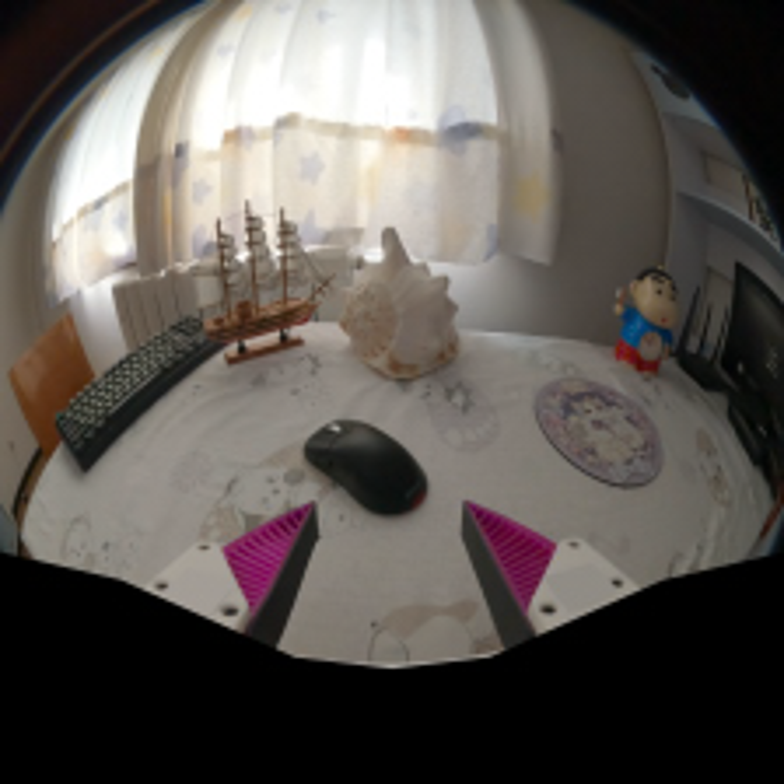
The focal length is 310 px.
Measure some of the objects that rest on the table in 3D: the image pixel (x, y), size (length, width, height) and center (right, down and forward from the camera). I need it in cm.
black computer mouse: [365, 463], [11.3, 5.5, 3.4], [-2.5, 6.5, 26.7] cm

